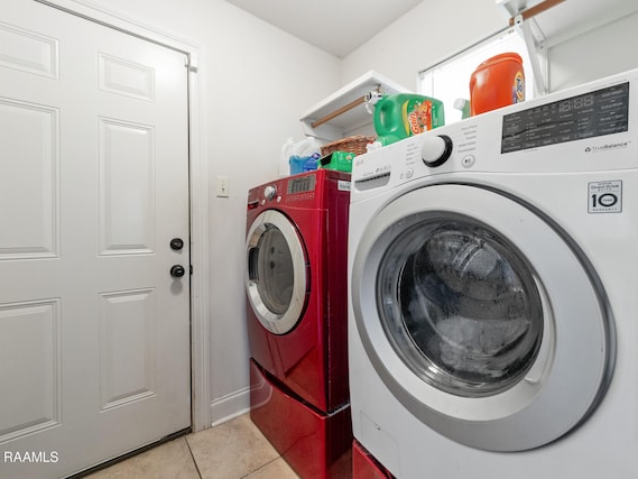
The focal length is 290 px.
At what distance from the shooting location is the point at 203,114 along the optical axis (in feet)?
4.62

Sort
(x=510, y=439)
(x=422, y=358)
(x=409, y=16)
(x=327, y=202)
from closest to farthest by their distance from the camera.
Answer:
(x=510, y=439) < (x=422, y=358) < (x=327, y=202) < (x=409, y=16)

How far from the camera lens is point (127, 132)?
1225mm

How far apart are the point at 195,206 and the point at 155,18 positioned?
866mm

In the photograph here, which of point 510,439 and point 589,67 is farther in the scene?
point 589,67

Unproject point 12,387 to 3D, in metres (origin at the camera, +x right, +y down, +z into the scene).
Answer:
(-1.09, 0.53, 1.01)

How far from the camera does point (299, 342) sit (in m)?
1.03

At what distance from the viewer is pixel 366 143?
4.37ft

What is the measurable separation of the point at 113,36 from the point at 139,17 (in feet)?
0.50

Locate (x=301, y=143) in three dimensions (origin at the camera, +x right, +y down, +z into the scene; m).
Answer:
(-0.10, -0.53, 1.59)

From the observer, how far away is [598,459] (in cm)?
42

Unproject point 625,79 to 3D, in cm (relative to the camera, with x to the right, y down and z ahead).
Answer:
(43, -23, 41)

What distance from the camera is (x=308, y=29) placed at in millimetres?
1726

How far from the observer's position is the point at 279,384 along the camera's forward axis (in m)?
1.24

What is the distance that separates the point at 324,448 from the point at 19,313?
119 cm

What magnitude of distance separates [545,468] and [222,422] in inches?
55.3

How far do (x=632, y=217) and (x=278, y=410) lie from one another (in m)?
1.25

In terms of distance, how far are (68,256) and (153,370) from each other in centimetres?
60

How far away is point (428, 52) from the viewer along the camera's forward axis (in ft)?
4.94

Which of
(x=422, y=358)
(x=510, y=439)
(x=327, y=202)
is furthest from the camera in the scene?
(x=327, y=202)

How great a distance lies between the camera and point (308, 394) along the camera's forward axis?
1.02 metres

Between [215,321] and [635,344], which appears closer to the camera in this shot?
[635,344]

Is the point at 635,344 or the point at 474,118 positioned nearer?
the point at 635,344
